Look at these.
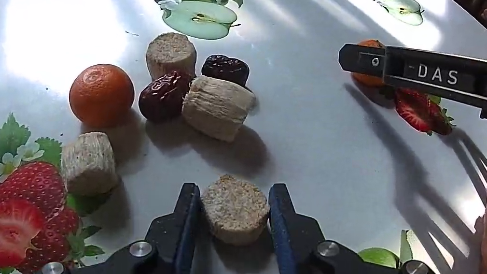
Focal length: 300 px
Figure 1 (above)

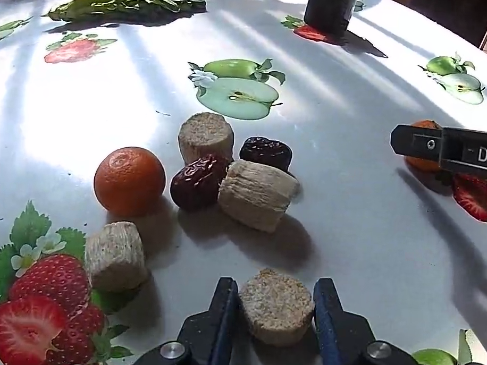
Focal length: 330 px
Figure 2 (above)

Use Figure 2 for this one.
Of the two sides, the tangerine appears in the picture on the left.
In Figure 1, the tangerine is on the left.
